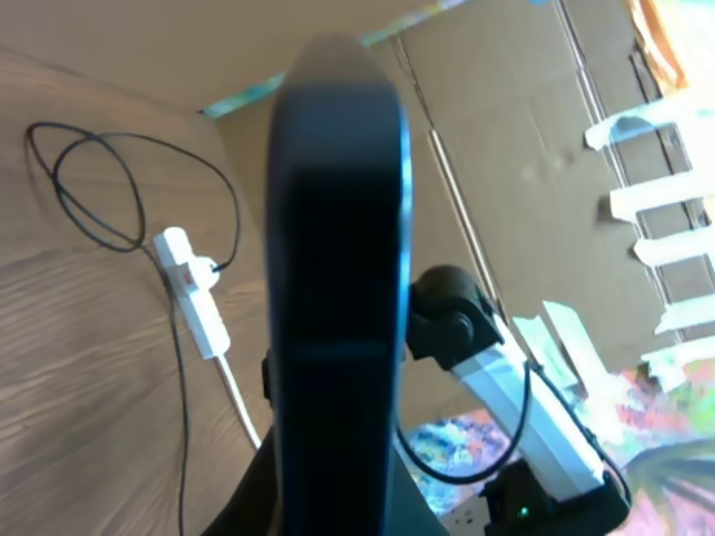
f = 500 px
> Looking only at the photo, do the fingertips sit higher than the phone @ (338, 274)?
No
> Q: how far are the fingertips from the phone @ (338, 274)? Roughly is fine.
Roughly 6 centimetres
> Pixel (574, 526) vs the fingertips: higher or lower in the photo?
Lower
